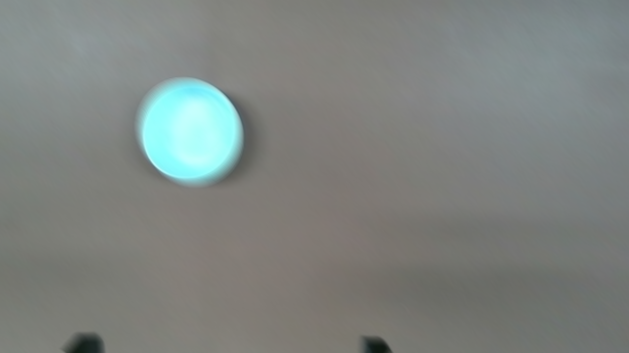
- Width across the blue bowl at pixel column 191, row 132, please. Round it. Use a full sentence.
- A grasp on the blue bowl at pixel column 191, row 132 requires a jaw opening of about 12 cm.
